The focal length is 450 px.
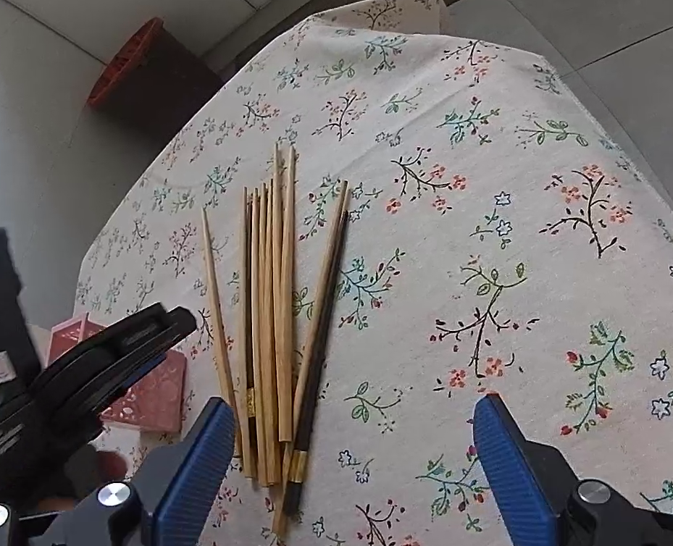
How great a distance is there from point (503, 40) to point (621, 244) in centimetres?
58.4

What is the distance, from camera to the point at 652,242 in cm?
18.0

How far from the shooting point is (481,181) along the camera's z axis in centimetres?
25.0

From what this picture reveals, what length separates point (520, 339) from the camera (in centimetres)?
20.5

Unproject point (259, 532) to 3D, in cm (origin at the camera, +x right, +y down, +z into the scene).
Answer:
(-5.2, 16.8, 25.3)

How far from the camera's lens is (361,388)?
0.249m

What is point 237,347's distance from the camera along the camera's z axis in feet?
1.068

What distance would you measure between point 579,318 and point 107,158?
1.034 metres

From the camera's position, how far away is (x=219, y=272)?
371 mm

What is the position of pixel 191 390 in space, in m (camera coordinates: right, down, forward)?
(-0.119, 0.094, 0.342)

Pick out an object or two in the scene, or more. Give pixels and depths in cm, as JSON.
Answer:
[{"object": "tablecloth", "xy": [543, 264], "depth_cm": 21.1}, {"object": "pink holder", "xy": [148, 394], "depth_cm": 31.8}, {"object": "chopsticks", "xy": [273, 308], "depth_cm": 30.8}]

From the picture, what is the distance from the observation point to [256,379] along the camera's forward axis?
29.2 cm

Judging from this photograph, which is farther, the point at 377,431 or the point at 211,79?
the point at 211,79

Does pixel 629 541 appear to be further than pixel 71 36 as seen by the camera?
No

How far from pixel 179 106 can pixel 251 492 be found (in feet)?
2.974

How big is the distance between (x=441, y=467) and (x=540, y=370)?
69mm

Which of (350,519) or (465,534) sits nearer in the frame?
(465,534)

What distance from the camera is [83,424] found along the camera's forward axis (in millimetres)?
144
